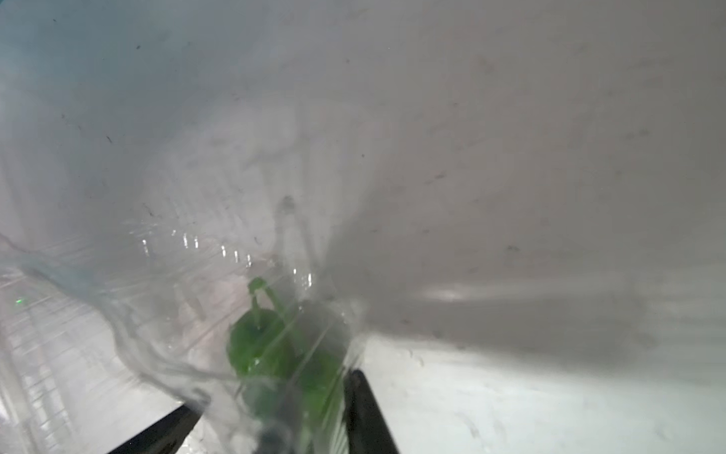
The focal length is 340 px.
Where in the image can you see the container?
(79,313)

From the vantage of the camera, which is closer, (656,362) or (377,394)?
(656,362)

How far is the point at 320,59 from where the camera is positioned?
8.4 cm

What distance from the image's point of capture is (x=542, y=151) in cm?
7.5

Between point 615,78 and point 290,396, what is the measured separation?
0.301 feet

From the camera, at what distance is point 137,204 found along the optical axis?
13.5 cm

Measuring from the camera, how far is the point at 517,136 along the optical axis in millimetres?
76

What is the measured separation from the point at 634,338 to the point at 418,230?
0.166 feet

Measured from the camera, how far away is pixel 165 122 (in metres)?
0.112

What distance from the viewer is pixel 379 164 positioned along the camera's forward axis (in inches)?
3.52

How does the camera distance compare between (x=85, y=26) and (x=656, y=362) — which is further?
(x=85, y=26)

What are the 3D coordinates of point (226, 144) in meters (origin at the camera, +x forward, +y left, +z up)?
(0.105, 0.046, 0.026)

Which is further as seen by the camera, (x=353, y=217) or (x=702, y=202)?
(x=353, y=217)

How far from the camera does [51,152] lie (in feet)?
0.488

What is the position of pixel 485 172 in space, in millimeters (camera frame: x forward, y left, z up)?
(81, -27, 12)

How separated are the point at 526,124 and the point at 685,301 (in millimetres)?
45

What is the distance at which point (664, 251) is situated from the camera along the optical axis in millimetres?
75

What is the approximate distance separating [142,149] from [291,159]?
0.070 m
